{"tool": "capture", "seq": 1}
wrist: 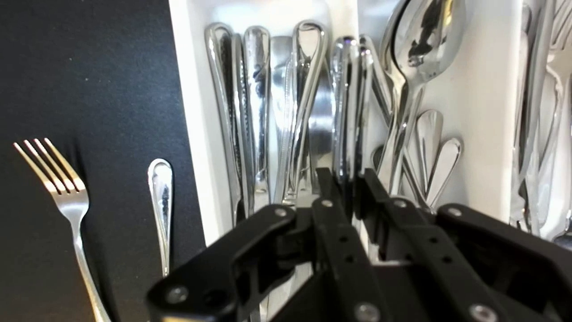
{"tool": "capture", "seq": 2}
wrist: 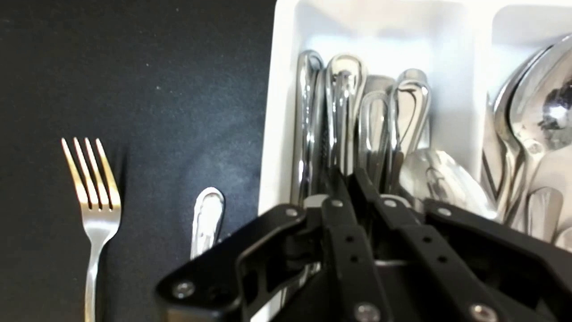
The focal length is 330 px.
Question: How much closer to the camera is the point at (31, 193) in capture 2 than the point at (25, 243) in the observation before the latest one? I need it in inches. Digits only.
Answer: 1.6

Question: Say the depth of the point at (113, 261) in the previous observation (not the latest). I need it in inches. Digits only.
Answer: 9.9

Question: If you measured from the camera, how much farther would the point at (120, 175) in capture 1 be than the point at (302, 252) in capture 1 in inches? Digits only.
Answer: 4.6

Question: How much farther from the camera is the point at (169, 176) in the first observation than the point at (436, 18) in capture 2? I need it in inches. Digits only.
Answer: 2.9

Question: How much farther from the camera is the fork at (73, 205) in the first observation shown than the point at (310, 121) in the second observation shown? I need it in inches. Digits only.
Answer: 2.3

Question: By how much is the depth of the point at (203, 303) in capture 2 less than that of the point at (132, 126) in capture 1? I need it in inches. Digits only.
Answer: 5.9

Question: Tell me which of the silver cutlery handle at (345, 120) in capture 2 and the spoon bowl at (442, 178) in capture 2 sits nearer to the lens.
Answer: spoon bowl

